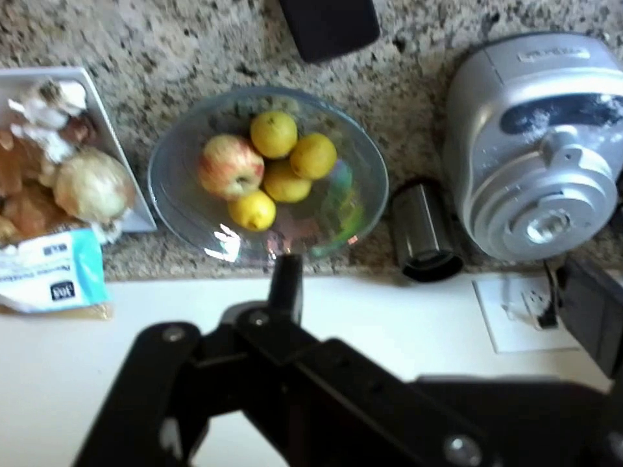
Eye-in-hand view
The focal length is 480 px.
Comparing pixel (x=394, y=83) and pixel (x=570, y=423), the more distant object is pixel (x=394, y=83).
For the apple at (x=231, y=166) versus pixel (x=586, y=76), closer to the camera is pixel (x=586, y=76).
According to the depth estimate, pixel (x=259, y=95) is 54 cm from the camera.
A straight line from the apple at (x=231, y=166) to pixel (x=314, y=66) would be 16 cm long.
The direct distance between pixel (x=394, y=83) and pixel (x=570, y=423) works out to 56 cm.
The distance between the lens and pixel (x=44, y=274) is 65 cm.
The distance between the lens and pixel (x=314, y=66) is 58 cm.
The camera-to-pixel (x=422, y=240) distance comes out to 66 cm.
